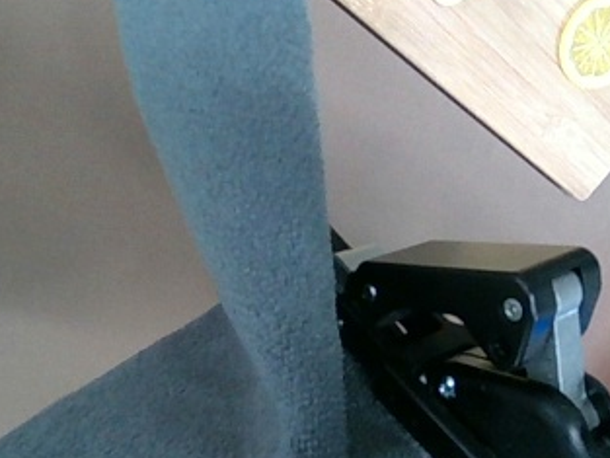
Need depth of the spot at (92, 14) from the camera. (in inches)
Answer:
Approximately 15.3 inches
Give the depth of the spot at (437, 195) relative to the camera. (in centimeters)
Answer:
Approximately 51.2 centimeters
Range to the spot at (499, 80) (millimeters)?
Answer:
Approximately 478 millimeters
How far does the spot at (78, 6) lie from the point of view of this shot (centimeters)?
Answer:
Approximately 38.6 centimeters
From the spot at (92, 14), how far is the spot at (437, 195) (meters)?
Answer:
Approximately 0.243 meters
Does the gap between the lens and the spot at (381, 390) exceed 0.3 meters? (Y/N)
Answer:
N
